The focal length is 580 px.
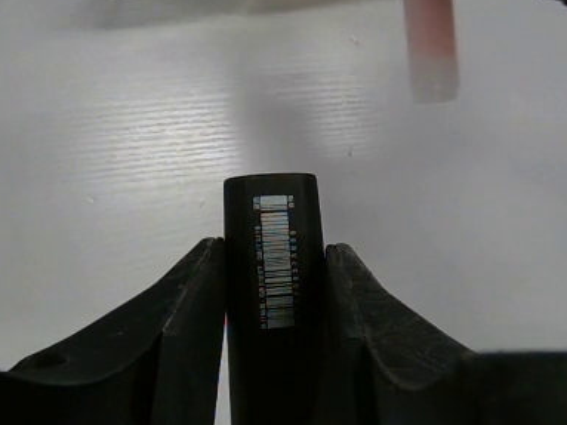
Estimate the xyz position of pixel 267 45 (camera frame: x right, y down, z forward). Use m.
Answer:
(-0.009, -0.092, 0.317)

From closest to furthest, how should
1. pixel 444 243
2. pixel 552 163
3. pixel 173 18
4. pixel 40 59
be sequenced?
pixel 40 59, pixel 173 18, pixel 444 243, pixel 552 163

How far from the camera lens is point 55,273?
0.869ft

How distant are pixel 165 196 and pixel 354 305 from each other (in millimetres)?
198

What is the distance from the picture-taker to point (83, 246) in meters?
0.27

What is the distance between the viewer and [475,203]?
1.115ft

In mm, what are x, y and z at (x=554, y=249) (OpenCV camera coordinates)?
(166, 23, 351)

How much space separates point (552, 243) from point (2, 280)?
305mm

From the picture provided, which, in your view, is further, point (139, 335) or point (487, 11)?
point (487, 11)

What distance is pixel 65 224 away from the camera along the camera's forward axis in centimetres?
27.0

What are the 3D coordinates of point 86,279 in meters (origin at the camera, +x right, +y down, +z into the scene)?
(-0.090, 0.030, 0.268)

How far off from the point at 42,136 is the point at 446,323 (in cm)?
23.0

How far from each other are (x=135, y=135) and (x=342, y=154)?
11.1 centimetres

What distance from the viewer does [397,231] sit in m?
0.32

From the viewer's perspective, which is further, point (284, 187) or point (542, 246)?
point (542, 246)

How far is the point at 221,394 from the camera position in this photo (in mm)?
69

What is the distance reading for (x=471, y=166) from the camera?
343 millimetres

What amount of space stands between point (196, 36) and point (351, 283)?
0.739 feet

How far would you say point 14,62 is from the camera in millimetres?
276

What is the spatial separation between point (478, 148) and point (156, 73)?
0.19 metres

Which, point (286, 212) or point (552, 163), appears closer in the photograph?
point (286, 212)

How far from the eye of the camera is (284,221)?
14.2 centimetres

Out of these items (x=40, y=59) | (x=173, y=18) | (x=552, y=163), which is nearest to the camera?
(x=40, y=59)
